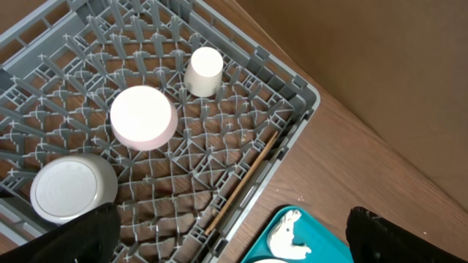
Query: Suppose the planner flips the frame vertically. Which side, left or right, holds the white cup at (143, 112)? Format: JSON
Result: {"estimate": "left"}
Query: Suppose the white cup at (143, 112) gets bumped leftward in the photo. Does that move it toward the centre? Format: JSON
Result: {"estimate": "no"}
